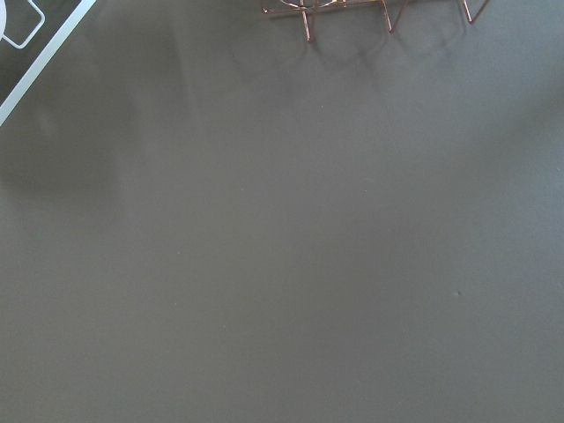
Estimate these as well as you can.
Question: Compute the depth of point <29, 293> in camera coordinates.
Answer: ~38.1 cm.

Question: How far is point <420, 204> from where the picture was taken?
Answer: ~40.6 cm.

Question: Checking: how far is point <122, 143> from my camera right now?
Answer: ~41.2 cm.

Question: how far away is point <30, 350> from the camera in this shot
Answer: ~37.2 cm.

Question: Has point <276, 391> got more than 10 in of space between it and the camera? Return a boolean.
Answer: True

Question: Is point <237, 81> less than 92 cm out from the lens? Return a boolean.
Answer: True

